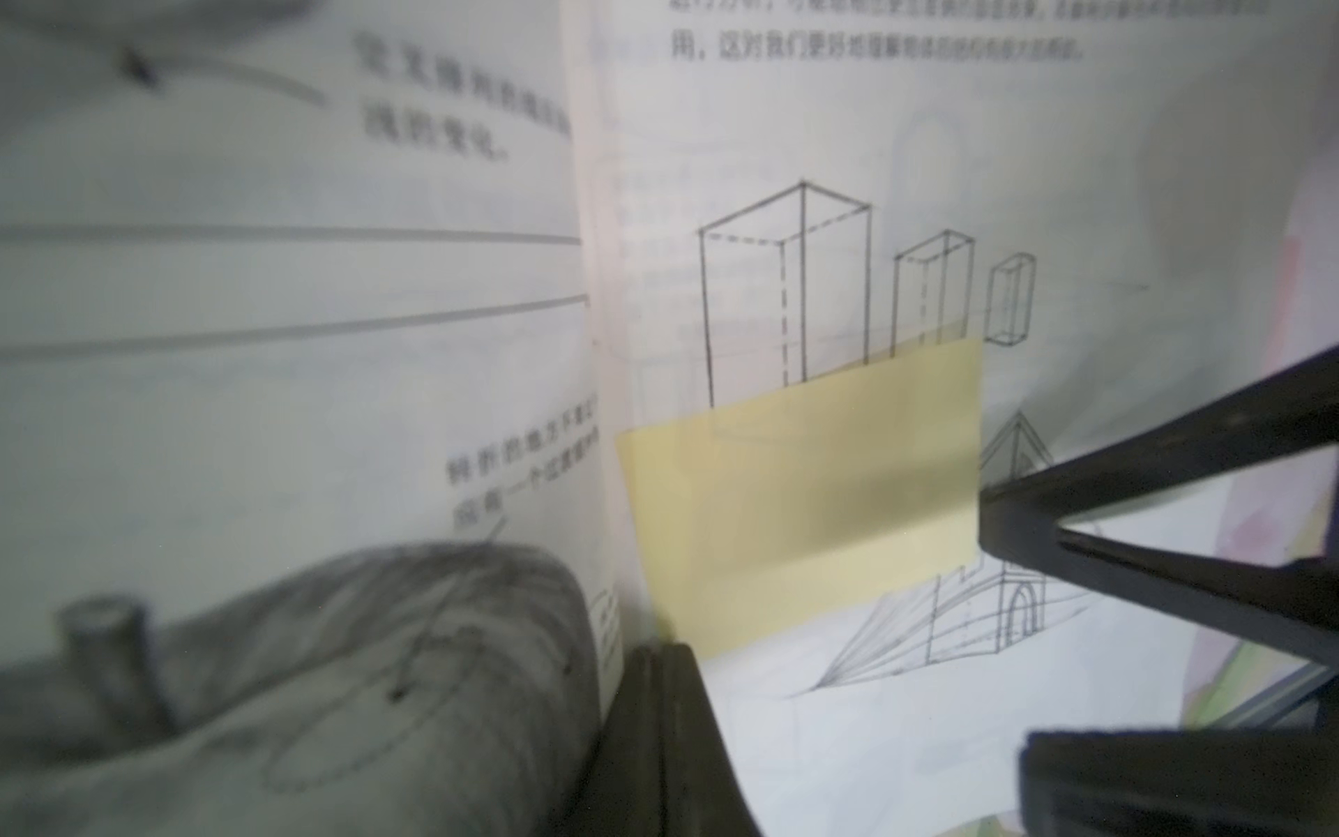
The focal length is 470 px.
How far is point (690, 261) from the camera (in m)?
0.082
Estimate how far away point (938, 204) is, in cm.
9.1
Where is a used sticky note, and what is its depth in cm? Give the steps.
Position in the image: (798, 492)
Edge pixels: (641, 553), (978, 454)
Size in the image = sqrt((978 - 641)**2 + (553 - 454)**2) = 351 px
Physical size ~ 8.0 cm
Distance from the camera = focal length * physical size / size in the image = 470 * 8.0 / 351 = 10.7 cm
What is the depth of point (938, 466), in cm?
10.6
